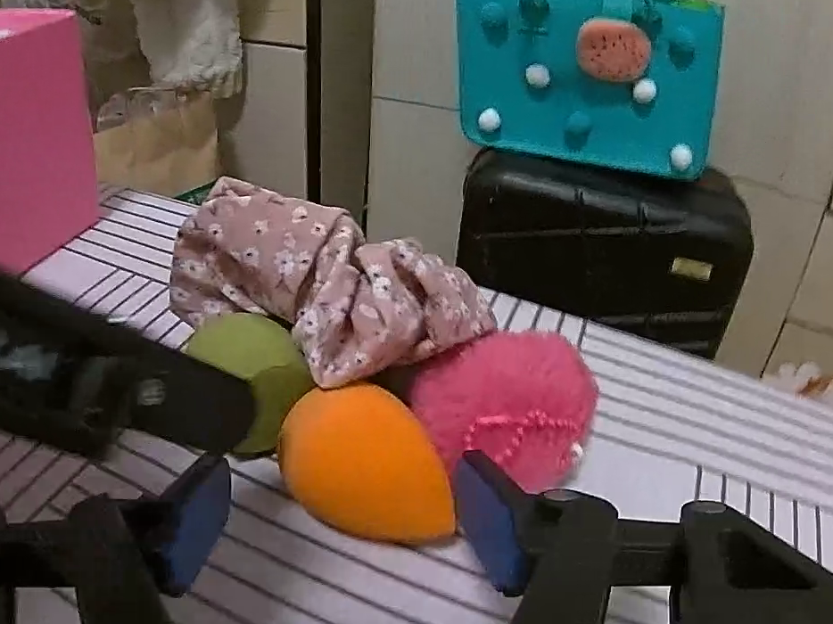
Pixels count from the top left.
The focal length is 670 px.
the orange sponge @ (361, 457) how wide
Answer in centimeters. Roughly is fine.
4 centimeters
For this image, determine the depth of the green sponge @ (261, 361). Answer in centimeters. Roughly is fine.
19 centimeters
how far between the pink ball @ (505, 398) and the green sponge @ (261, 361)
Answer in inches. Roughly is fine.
3 inches
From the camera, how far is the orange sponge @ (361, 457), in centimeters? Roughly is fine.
16 centimeters
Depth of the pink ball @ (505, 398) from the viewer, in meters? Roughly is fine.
0.17 meters
